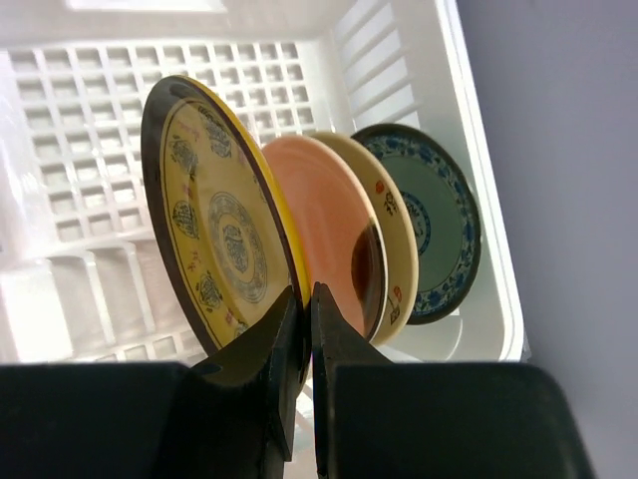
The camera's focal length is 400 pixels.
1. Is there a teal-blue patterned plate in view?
yes
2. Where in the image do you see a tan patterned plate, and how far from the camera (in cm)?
(x=214, y=220), 20 centimeters
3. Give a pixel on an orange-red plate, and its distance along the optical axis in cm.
(x=324, y=220), 24 centimeters
